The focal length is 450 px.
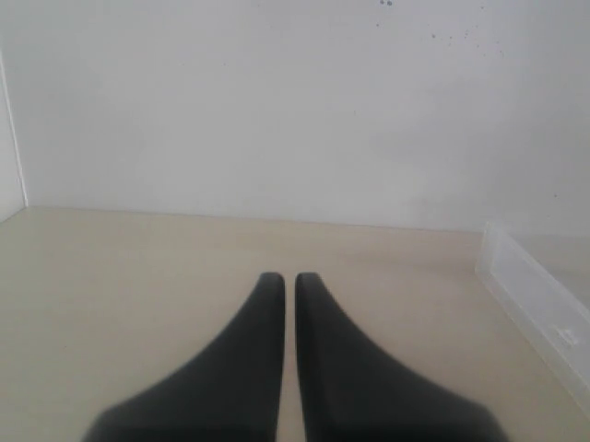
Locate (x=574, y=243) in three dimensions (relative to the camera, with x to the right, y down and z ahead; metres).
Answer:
(0.381, 0.058, 0.621)

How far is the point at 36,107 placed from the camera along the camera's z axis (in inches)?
24.36

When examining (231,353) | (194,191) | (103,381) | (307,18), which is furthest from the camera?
(194,191)

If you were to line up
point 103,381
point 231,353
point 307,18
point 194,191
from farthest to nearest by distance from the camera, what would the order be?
1. point 194,191
2. point 307,18
3. point 103,381
4. point 231,353

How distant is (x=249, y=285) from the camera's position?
0.50m

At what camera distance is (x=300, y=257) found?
0.56m

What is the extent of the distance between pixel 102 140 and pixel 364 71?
366 mm

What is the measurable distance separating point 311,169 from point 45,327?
0.36m

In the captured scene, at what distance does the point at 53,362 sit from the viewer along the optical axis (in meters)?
0.39

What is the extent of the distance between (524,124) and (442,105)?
10.7 centimetres

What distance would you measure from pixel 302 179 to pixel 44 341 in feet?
1.18

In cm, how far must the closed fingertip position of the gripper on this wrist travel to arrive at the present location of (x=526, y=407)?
32.6

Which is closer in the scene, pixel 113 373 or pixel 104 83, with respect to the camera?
pixel 113 373

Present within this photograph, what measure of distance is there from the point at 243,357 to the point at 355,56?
535 mm

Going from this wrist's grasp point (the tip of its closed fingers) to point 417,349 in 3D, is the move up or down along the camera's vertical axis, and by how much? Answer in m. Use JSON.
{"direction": "down", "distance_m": 0.104}

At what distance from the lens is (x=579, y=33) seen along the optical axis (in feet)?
1.76

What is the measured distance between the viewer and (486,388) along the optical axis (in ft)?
1.23

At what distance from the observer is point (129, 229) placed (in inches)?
24.57

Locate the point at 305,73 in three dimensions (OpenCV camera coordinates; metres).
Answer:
(0.016, -0.161, 0.574)

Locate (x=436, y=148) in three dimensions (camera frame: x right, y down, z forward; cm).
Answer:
(18.9, -6.9, 60.2)

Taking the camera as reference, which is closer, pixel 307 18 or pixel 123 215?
pixel 307 18

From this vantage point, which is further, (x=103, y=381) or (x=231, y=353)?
(x=103, y=381)

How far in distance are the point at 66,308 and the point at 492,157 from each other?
1.758 ft

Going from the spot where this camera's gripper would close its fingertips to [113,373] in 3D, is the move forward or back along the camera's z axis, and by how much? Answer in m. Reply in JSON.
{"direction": "forward", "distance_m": 0.258}

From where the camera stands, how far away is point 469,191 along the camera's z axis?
623 millimetres

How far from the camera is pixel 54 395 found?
0.35 metres

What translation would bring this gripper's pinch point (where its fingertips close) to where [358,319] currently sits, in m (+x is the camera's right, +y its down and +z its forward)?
(0.063, 0.087, 0.333)
